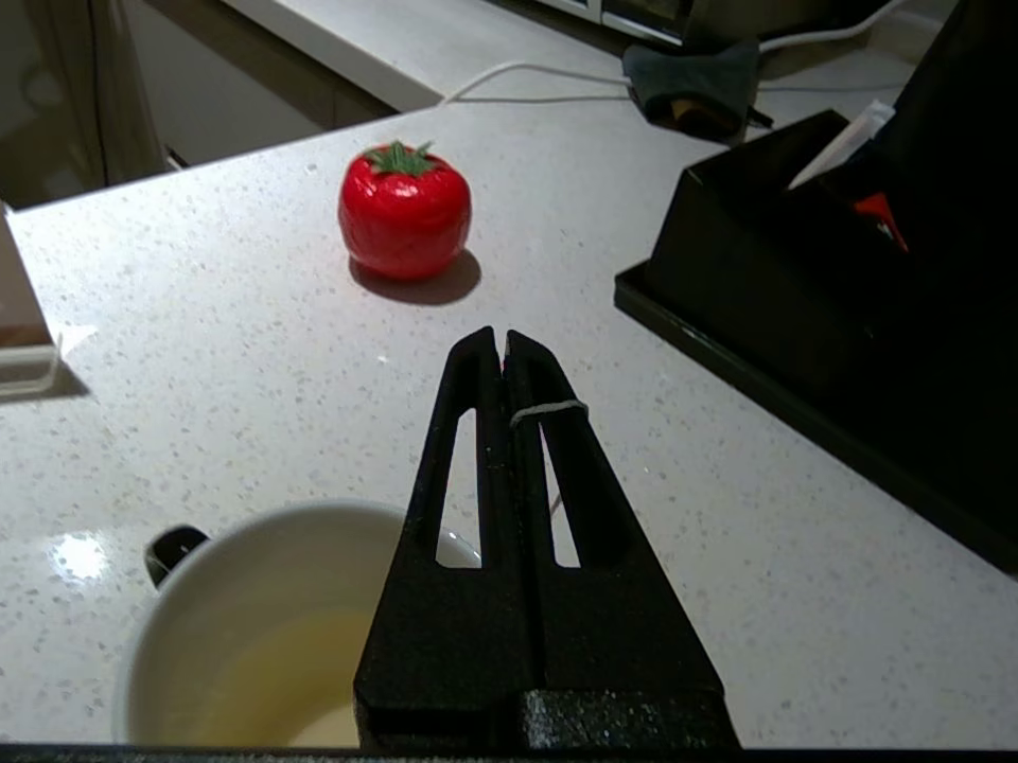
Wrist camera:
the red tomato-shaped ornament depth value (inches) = 14.5
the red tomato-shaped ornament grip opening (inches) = 2.9
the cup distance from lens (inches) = 7.4
